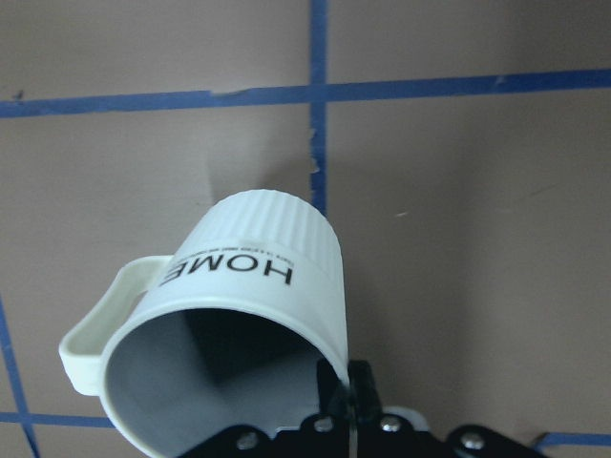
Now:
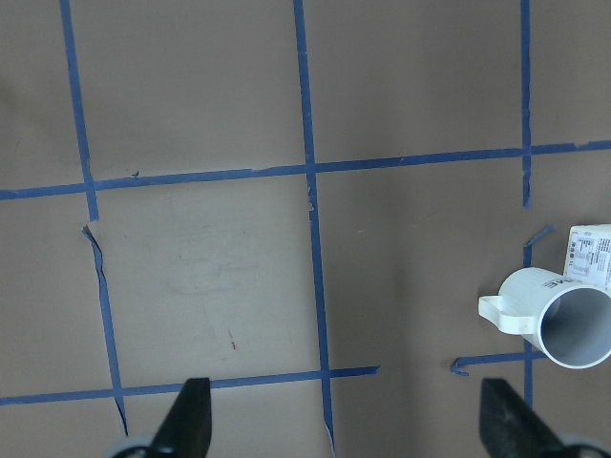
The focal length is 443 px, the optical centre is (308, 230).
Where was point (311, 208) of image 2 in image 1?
[315, 168]
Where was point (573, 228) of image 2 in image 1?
out of view
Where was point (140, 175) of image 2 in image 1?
[26, 97]
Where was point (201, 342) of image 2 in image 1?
hidden
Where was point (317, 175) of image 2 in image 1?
[329, 106]
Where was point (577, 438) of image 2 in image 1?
out of view
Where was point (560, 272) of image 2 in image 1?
out of view
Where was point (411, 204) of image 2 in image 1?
[505, 172]
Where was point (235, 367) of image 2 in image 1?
hidden
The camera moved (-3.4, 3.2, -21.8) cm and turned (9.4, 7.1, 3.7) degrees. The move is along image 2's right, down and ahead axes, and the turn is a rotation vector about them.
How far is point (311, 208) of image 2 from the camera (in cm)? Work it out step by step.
Match in image 1: (315, 168)
Lens distortion: small
Without the rotation = (315, 168) rotated by (-9.4, -7.1, -3.7) degrees = (258, 242)
Disparity in x = 258 - 311 = -53 px
Pixels from centre = 258 - 308 = -50 px
Depth = (focal length * move right - pixels from centre * move ahead) / disparity = (443 * (-3.4) - (-50) * (-21.8)) / (-53) = (-1506.2 - 1090) / (-53) = -2596.2 / (-53) = 49.0 cm
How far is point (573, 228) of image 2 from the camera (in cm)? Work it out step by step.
Match in image 1: out of view, so can't triangulate
Depth by eye: about 50.2 cm
